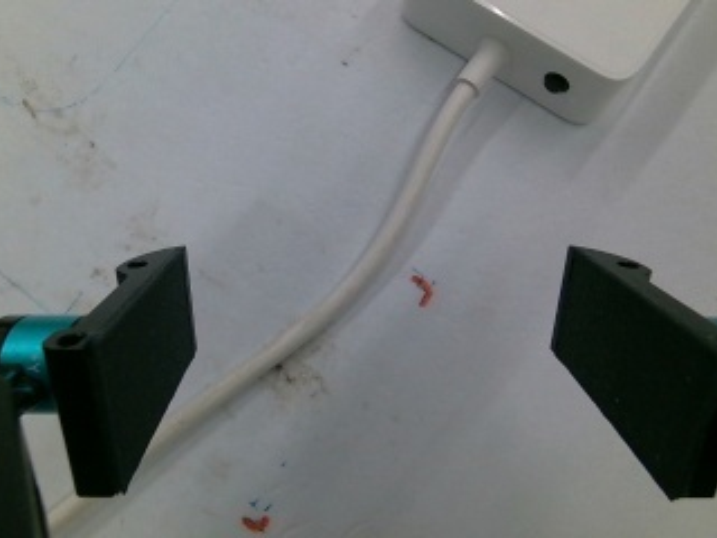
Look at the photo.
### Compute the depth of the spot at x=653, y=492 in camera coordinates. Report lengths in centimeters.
16.0 cm

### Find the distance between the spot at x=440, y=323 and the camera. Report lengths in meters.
0.171 m

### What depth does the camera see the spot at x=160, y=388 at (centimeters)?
9.1 cm

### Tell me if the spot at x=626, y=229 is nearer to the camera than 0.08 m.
no

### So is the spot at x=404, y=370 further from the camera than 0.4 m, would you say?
no

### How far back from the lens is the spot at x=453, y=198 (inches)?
7.1 in

